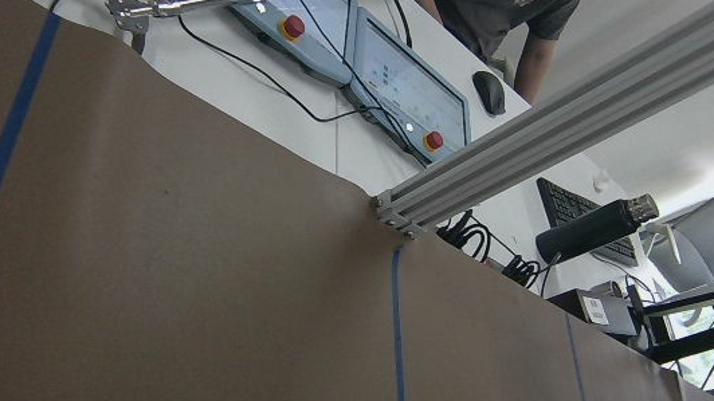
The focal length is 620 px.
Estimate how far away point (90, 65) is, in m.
0.503
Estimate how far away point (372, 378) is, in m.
0.597
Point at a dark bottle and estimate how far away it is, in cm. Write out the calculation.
Pixel: (616, 220)
Endpoints: (540, 252), (654, 203)
Size in pixels = √((654 - 540)² + (252 - 203)²) = 124 px
Physical size ≈ 22.5 cm
Distance = focal length × physical size / size in pixels = 620 × 22.5 / 124 = 112.5 cm
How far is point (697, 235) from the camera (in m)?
2.682
